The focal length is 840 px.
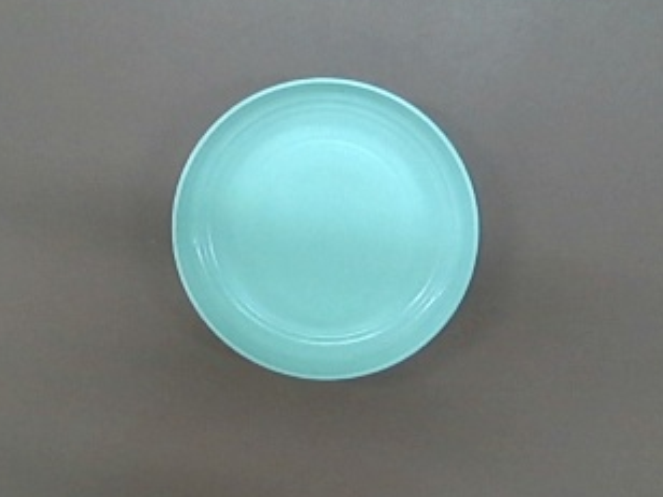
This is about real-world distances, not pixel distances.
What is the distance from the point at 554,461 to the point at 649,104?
0.249 m

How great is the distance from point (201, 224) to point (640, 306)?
0.296 meters

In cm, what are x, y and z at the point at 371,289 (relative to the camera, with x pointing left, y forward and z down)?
(-2.6, 56.0, 2.7)

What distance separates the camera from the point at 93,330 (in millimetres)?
580

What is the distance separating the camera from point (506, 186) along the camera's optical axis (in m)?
0.552

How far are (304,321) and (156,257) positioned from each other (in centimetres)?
11.1

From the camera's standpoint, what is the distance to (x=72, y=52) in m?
0.541

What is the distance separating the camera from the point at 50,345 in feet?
1.912

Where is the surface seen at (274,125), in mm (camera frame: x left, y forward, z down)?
(37, 539, -79)

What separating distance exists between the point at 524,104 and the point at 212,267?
0.229 m

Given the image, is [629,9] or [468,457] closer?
[629,9]

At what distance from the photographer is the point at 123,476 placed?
60.1cm

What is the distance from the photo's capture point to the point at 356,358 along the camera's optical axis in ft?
1.833

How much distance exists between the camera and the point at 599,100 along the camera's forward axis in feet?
1.771

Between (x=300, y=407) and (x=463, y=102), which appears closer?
(x=463, y=102)

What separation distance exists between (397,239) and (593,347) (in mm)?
153

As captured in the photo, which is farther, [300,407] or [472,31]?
[300,407]

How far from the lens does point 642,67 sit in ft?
1.756

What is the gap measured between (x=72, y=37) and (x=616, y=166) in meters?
0.364

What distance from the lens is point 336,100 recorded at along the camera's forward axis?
53.1 cm

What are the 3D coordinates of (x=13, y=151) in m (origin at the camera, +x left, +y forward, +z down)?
(0.216, 0.556, -0.066)
